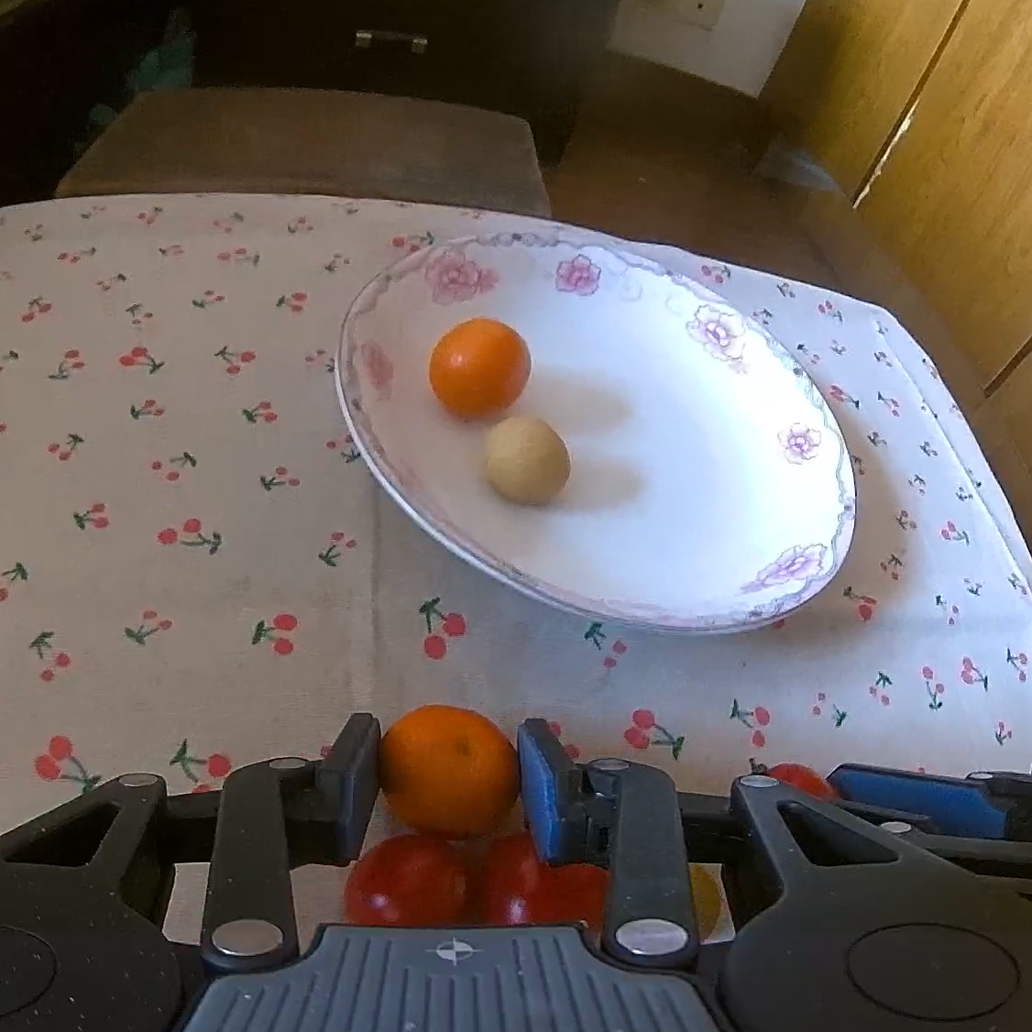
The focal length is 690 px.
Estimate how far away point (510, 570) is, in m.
0.167
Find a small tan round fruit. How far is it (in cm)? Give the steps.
Location: (527, 459)
Endpoints: (526, 416), (526, 506)
Size in pixels = 506 − 416 = 90 px
True size ≈ 2.7 cm
Distance = focal length × true size / size in pixels = 690 × 2.7 / 90 = 20.7 cm
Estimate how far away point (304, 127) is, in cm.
34.2
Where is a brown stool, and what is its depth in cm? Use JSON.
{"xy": [310, 146], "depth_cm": 33.1}
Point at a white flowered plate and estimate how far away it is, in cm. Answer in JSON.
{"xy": [713, 508], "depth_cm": 23.0}
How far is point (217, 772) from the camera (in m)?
0.159
